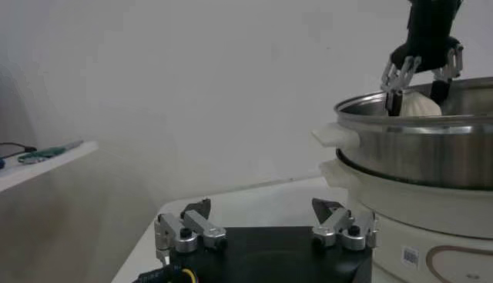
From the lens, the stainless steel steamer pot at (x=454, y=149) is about twenty-four centimetres away.
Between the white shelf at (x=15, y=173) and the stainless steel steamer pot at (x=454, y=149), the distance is fifty-seven centimetres.
